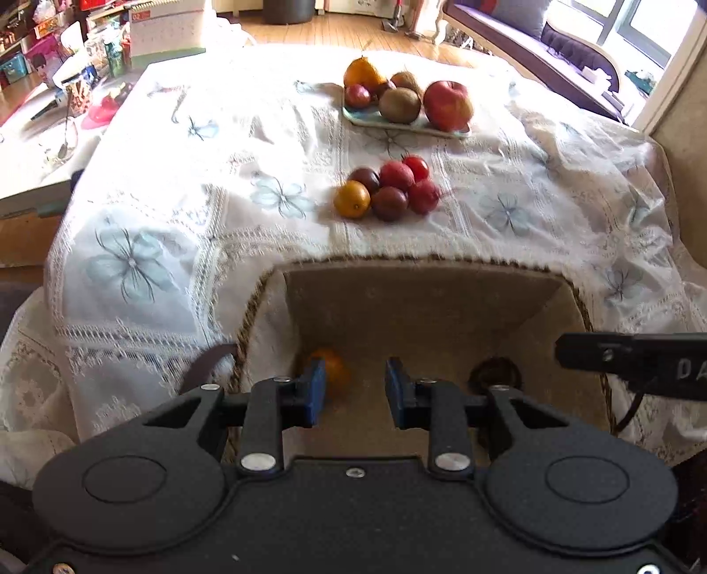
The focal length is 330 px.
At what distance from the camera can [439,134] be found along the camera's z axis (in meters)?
0.418

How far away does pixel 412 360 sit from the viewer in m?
0.265

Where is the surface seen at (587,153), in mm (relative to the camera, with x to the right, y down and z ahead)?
(418, -243, 454)

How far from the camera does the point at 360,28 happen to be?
187.5cm

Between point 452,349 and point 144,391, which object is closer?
point 144,391

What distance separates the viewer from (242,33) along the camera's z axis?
915 millimetres

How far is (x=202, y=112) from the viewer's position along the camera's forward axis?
37.3 cm

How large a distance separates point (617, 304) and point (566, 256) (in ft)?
0.288

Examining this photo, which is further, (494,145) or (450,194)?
(494,145)

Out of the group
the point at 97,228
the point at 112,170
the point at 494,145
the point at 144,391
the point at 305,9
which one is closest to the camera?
the point at 144,391

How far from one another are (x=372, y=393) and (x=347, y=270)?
0.106 metres

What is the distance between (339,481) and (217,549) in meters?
0.027

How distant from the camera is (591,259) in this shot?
1.108 feet

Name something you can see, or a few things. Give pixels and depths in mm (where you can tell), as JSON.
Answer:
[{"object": "orange fruit", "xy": [334, 368], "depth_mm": 226}, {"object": "apple", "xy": [446, 105], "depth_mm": 383}, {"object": "cloth-lined woven basket", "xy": [420, 304], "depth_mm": 230}, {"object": "sofa", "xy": [583, 56], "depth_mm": 1187}, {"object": "white box", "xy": [168, 32]}, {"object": "plate", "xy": [407, 126], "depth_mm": 408}]

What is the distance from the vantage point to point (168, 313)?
0.210m

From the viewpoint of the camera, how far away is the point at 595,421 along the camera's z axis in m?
0.179

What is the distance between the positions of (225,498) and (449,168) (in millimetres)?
435

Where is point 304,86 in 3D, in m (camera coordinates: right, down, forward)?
(-0.080, -0.304, 0.427)
